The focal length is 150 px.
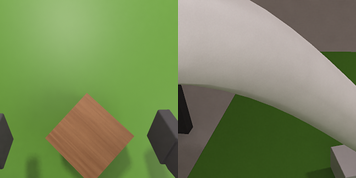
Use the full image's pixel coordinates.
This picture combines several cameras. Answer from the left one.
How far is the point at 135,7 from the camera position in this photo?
15.1cm

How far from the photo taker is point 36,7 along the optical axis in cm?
15.0

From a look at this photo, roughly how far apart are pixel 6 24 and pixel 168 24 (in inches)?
6.13

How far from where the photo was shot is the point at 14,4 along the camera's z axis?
0.150 meters

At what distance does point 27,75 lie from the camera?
0.141m

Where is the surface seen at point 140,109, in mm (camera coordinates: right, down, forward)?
(44, 18, 139)

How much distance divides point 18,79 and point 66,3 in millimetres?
88

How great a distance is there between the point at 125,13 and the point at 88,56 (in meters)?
0.055

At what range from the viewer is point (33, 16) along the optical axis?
0.488 feet

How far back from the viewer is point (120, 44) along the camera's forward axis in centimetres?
14.6

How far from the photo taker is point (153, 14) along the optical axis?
0.150m

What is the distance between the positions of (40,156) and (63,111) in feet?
0.144

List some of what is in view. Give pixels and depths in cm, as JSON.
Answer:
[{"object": "block", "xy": [89, 137], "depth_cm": 9.7}]

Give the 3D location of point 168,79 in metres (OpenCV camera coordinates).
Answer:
(0.069, -0.009, 0.143)

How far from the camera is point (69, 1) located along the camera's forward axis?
151 mm
